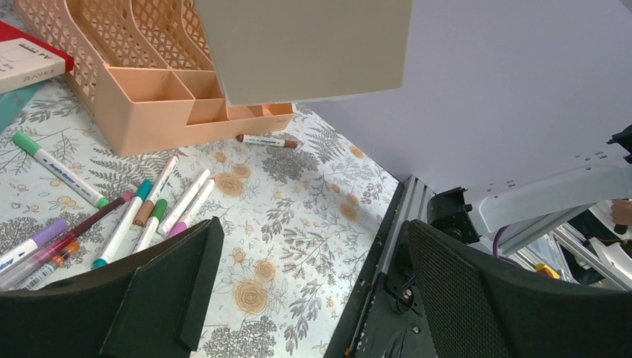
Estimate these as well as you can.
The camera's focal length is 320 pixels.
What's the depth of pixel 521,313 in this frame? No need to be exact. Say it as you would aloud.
Sixty-five millimetres.
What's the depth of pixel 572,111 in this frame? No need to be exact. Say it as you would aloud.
Six hundred fifty-two millimetres.
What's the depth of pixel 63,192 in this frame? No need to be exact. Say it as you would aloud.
Three hundred thirty-six millimetres.
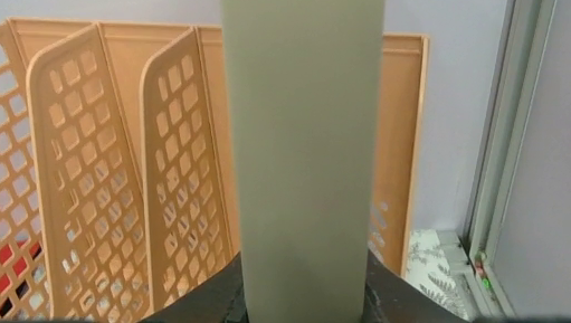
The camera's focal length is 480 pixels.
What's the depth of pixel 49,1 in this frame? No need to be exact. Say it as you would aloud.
Four hundred forty millimetres.
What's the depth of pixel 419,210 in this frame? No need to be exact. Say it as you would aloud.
Five hundred sixty-four millimetres.
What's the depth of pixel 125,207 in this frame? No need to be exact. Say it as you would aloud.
Four hundred twenty-one millimetres.
